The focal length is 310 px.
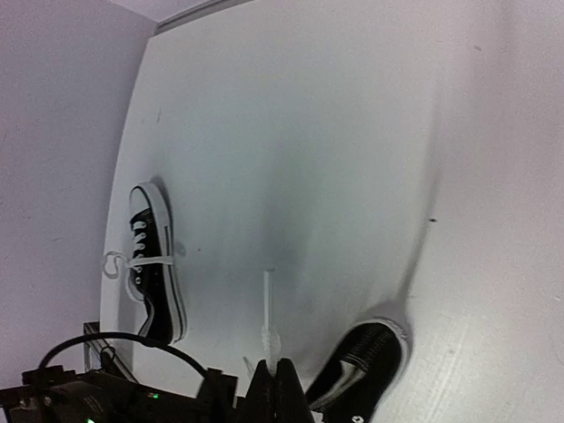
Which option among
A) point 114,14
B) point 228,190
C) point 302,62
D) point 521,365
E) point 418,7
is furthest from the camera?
point 114,14

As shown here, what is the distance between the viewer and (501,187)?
8.08 inches

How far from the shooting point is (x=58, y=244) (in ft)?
1.825

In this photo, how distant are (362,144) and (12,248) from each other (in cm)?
66.9

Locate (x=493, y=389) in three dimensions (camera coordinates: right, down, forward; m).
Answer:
(0.177, 0.148, 0.190)

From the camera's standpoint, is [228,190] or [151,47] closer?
[228,190]

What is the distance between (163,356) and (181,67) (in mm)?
493

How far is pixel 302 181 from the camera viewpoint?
320mm

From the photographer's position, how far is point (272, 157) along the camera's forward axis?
0.347 meters

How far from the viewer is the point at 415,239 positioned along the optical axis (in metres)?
0.248

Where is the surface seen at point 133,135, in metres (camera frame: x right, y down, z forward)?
(-0.299, -0.153, 0.570)

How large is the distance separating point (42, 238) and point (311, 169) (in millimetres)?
582

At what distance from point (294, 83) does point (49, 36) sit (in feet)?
1.731

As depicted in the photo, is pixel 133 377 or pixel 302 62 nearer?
pixel 302 62

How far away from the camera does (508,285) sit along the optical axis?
0.646 feet

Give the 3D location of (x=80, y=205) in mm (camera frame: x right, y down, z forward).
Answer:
(-436, -13, 582)

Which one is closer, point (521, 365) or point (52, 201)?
point (521, 365)

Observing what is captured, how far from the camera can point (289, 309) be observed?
1.049 feet

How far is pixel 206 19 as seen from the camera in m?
0.457

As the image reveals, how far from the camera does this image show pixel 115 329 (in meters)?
0.585

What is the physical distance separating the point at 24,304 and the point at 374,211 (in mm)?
717

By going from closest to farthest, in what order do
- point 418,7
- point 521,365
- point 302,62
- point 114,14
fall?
point 521,365
point 418,7
point 302,62
point 114,14

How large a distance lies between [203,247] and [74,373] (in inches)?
9.13
